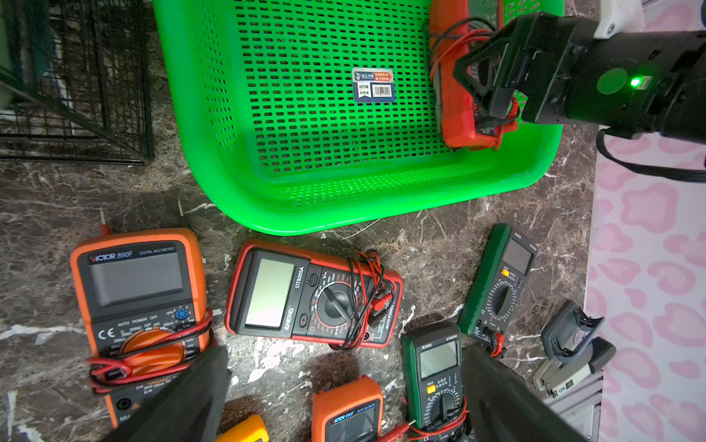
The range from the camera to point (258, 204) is 6.7 inches.
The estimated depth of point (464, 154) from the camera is 12.9 inches.
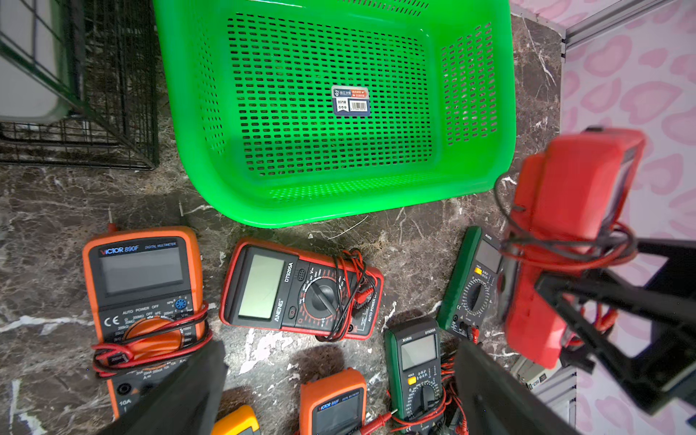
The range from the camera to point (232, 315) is 9.7 inches.
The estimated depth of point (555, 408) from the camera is 22.2 inches.
